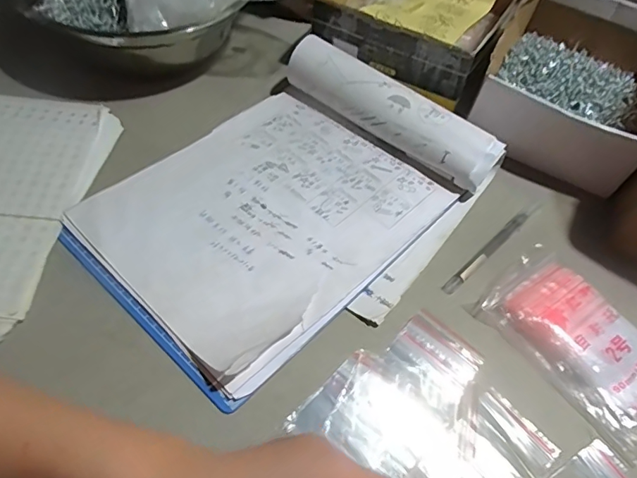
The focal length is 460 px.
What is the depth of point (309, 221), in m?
0.36
